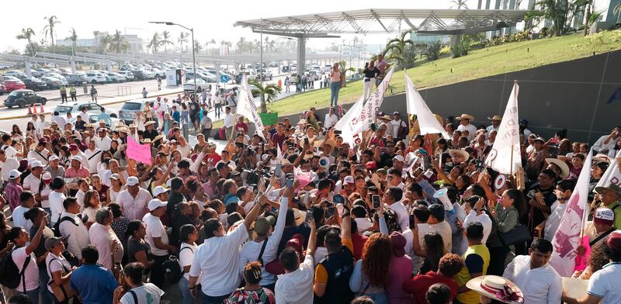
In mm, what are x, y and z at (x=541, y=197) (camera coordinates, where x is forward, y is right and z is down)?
(5996, 3326, 654)

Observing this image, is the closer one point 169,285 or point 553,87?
point 169,285

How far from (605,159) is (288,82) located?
110 ft

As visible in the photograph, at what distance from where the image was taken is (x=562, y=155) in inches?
332

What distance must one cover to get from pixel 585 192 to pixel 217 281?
4.07 m

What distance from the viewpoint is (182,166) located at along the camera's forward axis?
747cm

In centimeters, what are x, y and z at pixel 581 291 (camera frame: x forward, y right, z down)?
(377, 245, 126)

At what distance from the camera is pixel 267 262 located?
449 cm

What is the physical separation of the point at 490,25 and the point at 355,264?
33630 millimetres

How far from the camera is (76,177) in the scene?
807 cm

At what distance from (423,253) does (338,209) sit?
128cm

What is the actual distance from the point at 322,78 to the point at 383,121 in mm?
35353

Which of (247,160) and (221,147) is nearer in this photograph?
(247,160)

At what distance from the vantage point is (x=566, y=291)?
12.6 feet

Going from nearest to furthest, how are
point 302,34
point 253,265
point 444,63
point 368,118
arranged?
point 253,265 < point 368,118 < point 444,63 < point 302,34

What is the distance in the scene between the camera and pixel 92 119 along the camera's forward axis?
64.1ft

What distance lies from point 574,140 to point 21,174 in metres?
13.5

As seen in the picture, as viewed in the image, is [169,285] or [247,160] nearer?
[169,285]

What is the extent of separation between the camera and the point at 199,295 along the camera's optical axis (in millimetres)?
5133

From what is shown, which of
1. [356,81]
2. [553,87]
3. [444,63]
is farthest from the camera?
[356,81]

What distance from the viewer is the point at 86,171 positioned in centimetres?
823

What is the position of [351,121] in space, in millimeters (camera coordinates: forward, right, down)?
(9469, 927, -697)

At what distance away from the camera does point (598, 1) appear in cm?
2327
